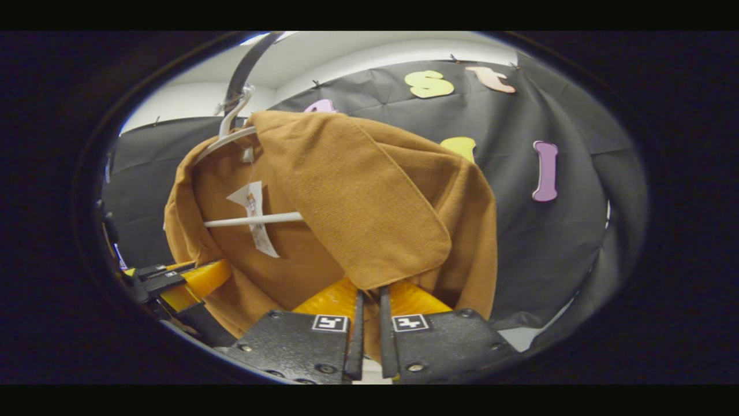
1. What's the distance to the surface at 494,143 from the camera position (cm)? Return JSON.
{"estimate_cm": 38.1}
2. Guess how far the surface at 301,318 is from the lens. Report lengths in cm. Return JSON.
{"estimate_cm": 7.0}
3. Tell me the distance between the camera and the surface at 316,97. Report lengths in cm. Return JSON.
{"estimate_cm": 57.5}
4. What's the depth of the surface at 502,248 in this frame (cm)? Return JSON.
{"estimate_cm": 48.1}
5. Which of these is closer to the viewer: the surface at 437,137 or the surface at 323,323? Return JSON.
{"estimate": "surface at 323,323"}
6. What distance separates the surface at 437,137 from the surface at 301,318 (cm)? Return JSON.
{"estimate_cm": 60.0}
